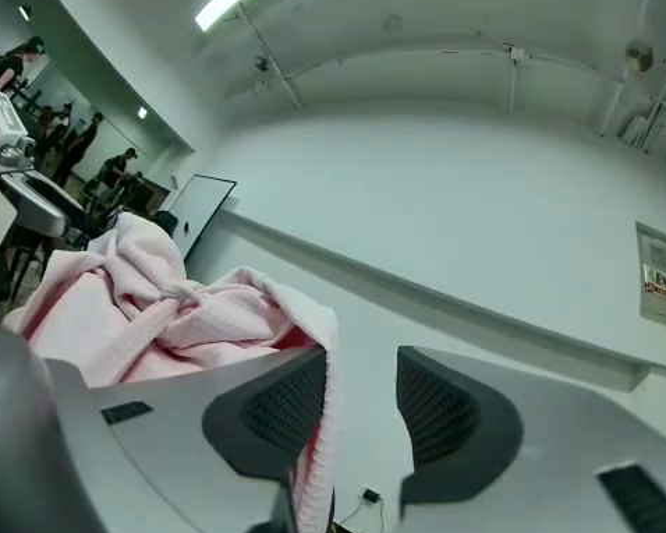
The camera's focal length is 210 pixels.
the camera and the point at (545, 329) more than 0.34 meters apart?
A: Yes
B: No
A: Yes

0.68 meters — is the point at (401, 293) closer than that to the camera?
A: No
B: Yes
A: No

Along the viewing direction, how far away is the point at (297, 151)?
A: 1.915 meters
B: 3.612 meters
A: 1.915 meters

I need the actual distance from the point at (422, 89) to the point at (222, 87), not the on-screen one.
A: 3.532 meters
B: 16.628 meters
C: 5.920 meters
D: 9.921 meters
A: 3.532 meters

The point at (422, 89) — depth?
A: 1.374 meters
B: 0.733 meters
A: 1.374 meters

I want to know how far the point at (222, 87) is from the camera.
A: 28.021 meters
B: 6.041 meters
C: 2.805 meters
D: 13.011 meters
C: 2.805 meters

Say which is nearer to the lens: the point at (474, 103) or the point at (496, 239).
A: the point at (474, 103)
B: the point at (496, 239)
B: the point at (496, 239)

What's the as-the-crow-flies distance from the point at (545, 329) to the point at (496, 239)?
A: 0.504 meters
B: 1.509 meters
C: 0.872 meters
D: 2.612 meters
A: 0.504 meters

